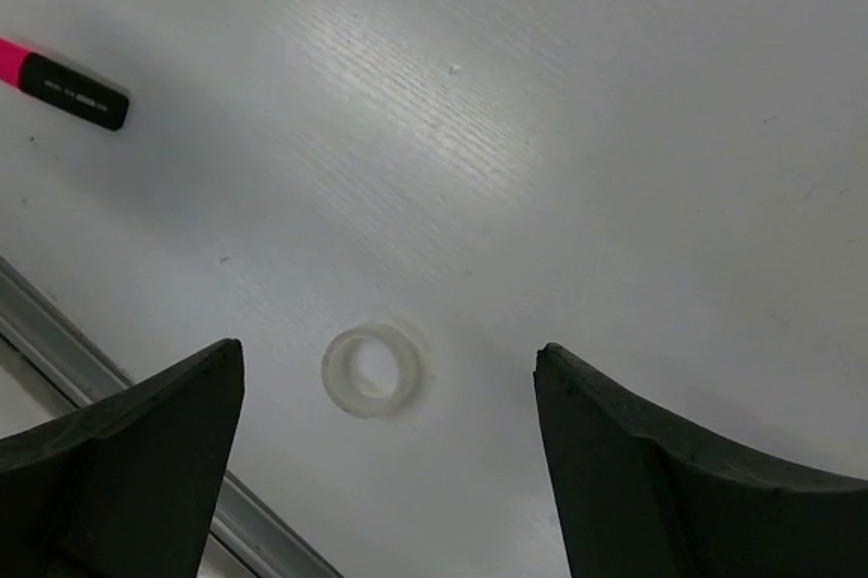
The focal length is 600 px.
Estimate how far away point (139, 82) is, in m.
0.368
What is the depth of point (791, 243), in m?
0.276
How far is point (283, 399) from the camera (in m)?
0.360
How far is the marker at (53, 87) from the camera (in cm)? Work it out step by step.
True size ≈ 2.4 cm
Endpoints: (47, 101), (63, 67)
Size in the image = √((63 − 47)² + (101 − 67)²) = 38 px
Depth = focal length × true size ÷ size in the image = 600 × 2.4 ÷ 38 = 37.9 cm
